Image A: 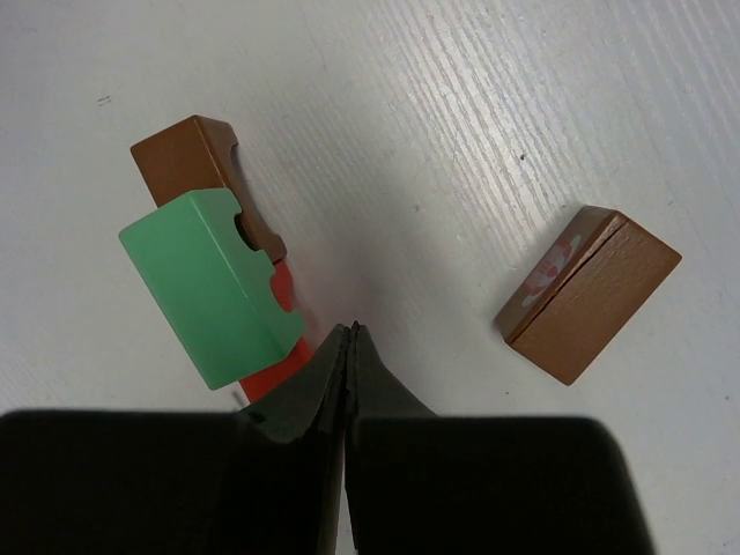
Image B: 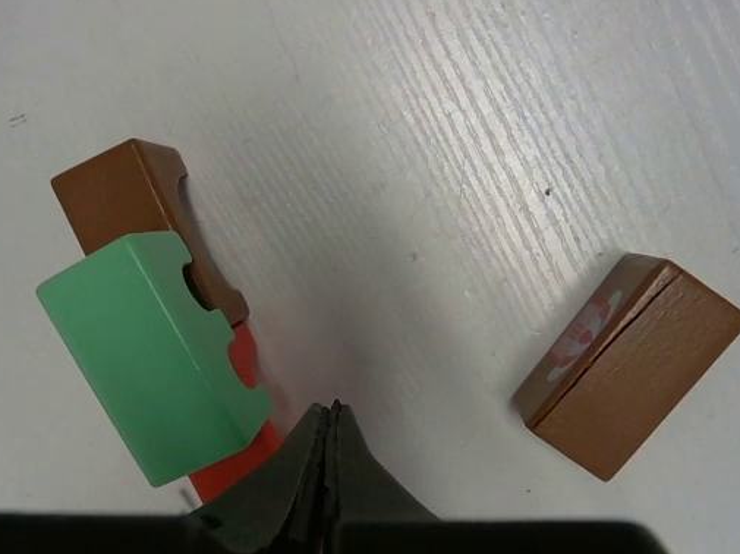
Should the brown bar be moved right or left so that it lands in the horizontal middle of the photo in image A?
Right.
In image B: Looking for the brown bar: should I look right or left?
Left.
